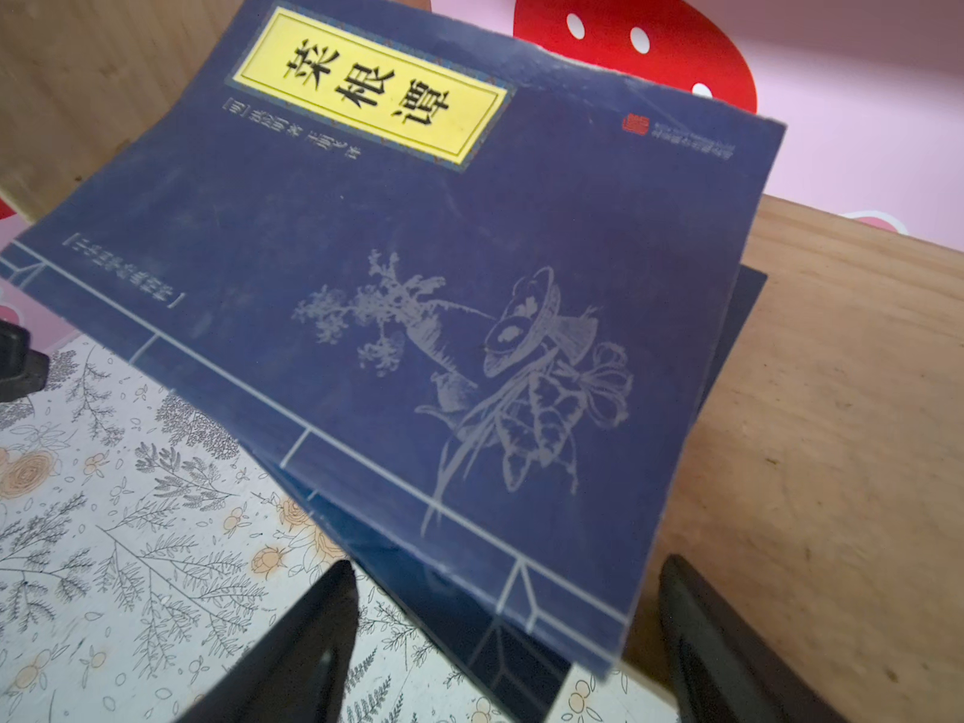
Prompt: Which way is the yellow label at (x=335, y=73), left or right of the gripper jaws?
Response: left

Prompt: Would the jaws have to travel up or down in the wrist-cam image to be aimed directly at the yellow label at (x=335, y=73)?
Response: up

Prompt: The navy book at (x=412, y=244) — how much sideways and how much up or down to line up? (in centimetres)
Response: 2.7 cm left, 6.3 cm up

